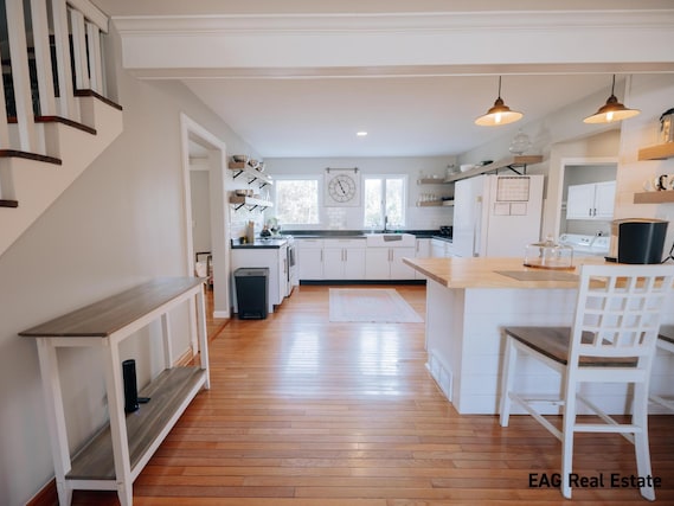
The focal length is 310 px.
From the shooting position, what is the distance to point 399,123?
3817 millimetres

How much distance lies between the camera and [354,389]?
2.27 m

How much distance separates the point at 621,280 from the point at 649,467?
958 mm

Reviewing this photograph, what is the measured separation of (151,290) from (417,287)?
14.8ft

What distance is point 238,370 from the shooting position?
250 cm

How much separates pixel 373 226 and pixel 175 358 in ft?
14.7

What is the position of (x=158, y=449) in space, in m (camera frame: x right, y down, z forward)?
(-0.99, 1.08, 1.64)

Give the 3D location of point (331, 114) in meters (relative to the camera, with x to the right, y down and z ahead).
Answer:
(-0.07, -1.54, 3.42)

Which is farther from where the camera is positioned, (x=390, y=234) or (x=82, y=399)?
(x=390, y=234)

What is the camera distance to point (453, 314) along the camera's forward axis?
2.15 meters

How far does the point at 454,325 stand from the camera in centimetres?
212

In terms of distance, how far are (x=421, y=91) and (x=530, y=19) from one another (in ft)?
3.57

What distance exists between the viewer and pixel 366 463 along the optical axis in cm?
159

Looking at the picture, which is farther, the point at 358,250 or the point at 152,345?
the point at 358,250

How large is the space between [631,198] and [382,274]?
3.47m

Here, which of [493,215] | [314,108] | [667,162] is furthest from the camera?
[493,215]

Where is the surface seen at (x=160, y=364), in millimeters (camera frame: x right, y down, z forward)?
(-1322, 832, 2225)

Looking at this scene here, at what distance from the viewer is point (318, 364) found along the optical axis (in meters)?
2.62

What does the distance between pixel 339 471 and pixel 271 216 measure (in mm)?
5006

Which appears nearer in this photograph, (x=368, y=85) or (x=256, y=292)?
(x=368, y=85)

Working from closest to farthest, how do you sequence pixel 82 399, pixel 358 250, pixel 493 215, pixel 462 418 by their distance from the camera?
pixel 82 399
pixel 462 418
pixel 493 215
pixel 358 250

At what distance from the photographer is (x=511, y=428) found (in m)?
1.91

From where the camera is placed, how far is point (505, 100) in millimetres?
3137
